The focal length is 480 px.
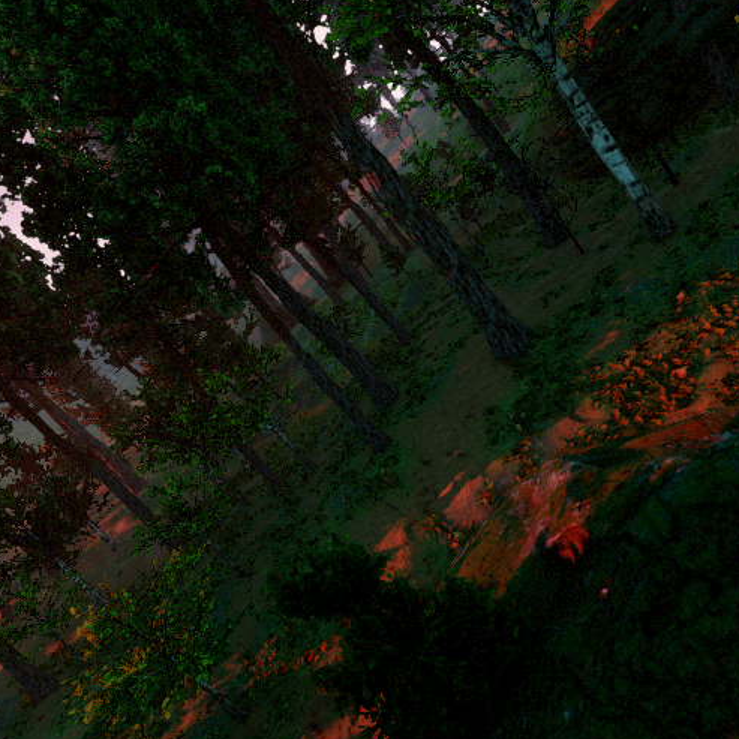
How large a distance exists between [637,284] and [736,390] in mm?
6421

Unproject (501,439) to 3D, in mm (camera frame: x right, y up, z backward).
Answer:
(4033, -2149, -15048)

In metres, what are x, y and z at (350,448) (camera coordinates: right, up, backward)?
(-0.98, -3.78, -23.14)

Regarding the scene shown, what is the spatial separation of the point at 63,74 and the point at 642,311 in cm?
1888

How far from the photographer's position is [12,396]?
26289mm

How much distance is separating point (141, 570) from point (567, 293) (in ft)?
98.0

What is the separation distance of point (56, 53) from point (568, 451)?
65.1 feet

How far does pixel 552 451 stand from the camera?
13.3 meters

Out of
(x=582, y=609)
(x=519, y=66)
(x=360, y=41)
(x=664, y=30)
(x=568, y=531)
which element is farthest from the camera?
(x=519, y=66)

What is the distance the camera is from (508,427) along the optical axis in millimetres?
15243

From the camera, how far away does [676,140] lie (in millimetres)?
25341

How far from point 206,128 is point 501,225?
2444 centimetres

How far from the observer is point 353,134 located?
15755 millimetres

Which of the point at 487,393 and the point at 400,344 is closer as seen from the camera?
the point at 487,393

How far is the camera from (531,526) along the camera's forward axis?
30.3 feet

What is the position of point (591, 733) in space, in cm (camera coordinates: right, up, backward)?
(208, -343, -475)

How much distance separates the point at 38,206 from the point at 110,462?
2569cm

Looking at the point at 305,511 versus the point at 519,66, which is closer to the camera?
the point at 305,511

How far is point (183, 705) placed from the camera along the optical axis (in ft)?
53.1

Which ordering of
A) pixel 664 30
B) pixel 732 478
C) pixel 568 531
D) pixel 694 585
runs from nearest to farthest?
pixel 694 585 < pixel 732 478 < pixel 568 531 < pixel 664 30

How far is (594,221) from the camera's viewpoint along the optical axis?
24.0 metres

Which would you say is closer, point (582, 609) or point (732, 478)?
point (732, 478)

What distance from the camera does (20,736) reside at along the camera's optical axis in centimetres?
2152
